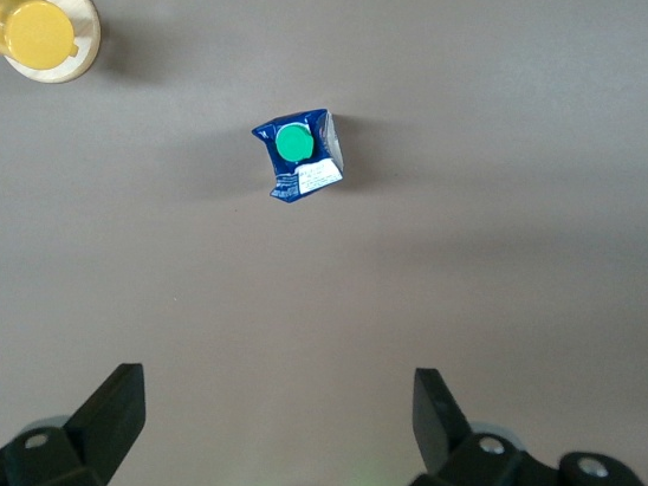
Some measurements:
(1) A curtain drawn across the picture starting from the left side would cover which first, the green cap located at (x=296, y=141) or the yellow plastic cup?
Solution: the yellow plastic cup
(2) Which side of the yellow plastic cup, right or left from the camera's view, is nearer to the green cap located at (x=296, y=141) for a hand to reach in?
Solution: right
